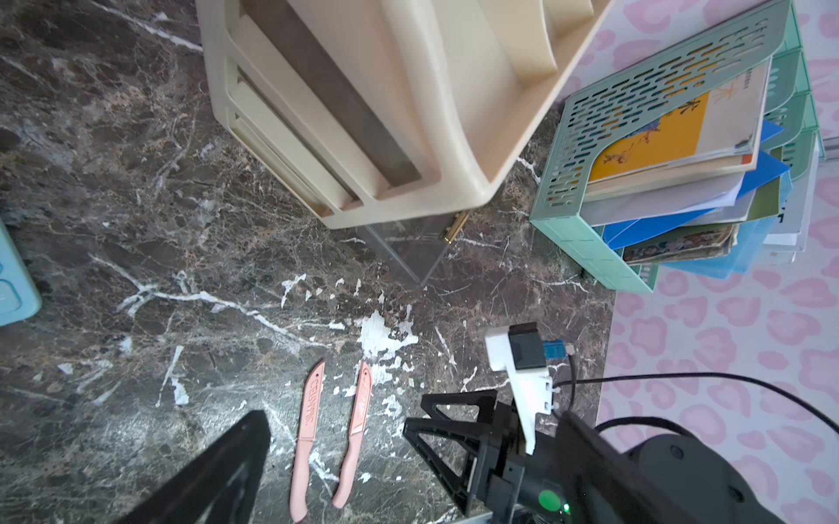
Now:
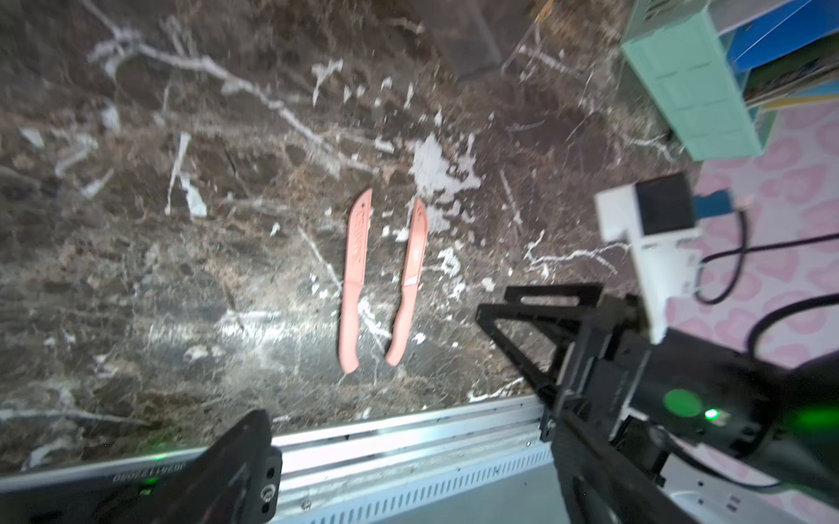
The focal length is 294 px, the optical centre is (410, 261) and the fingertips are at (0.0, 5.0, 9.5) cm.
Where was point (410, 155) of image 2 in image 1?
[358, 329]
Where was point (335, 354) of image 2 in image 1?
[287, 504]
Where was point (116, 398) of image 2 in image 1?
out of view
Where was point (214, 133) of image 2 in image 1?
[202, 341]
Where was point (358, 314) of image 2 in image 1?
[309, 465]
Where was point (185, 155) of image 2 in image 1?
[177, 361]
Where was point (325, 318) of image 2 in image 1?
[280, 472]
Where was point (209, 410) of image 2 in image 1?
out of view
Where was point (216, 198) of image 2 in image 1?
[198, 388]
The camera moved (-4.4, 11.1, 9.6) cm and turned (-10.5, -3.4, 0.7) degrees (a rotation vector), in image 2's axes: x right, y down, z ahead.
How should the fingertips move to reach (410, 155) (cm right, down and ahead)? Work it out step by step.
Match in image 1: (358, 329)
Lens distortion: small, but non-square pixels can throw off triangulation
Estimated depth ≈ 29.4 cm
Right of the camera ≈ 0.0 cm
Down from the camera ≈ -9.9 cm
From the fingertips = (right, down, depth) - fingertips = (0.0, -9.9, 29.4) - (0.0, 5.0, 9.5) = (0.0, -14.9, 19.9) cm
Would the fingertips close on that exact spot? no
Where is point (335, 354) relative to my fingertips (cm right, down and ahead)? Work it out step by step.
Match in image 1: (287, 504)
Lens distortion: small, but non-square pixels can throw off triangulation
Estimated depth ≈ 29.6 cm
Right of the camera ≈ -7.5 cm
Down from the camera ≈ 8.8 cm
From the fingertips = (right, down, depth) - fingertips = (-7.5, 8.8, 29.6) - (0.0, 5.0, 9.5) = (-7.5, 3.8, 20.1) cm
Would the fingertips close on that exact spot? no
